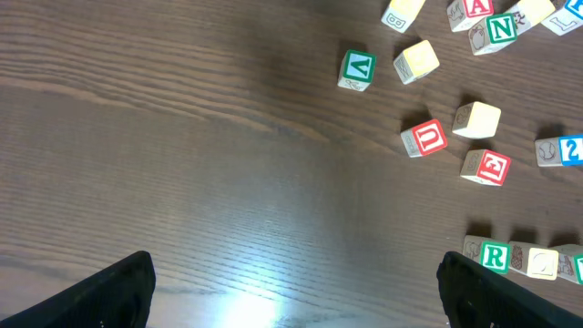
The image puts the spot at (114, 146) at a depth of 320 mm.
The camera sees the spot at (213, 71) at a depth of 326 mm.
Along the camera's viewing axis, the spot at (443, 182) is 327 mm out.
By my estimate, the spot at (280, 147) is 324 mm from the camera.
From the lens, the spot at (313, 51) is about 328 mm away.
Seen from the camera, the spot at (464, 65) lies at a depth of 331 mm.
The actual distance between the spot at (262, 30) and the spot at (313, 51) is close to 61 mm.
